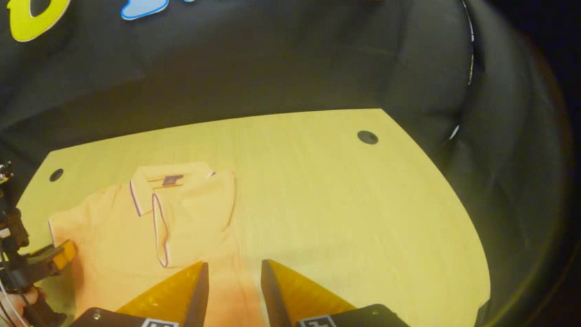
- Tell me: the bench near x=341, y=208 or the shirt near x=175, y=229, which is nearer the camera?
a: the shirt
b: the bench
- a: the shirt
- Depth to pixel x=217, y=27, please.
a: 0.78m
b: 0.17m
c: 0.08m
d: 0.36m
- d: 0.36m
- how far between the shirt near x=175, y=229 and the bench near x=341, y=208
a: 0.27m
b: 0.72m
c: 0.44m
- a: 0.27m
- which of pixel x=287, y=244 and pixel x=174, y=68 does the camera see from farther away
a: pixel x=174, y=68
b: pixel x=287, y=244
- a: pixel x=174, y=68
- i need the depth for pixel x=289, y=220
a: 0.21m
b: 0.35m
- b: 0.35m
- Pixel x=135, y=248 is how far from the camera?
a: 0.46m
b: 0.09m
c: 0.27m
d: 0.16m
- c: 0.27m
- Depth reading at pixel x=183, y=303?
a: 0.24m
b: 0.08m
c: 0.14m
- b: 0.08m
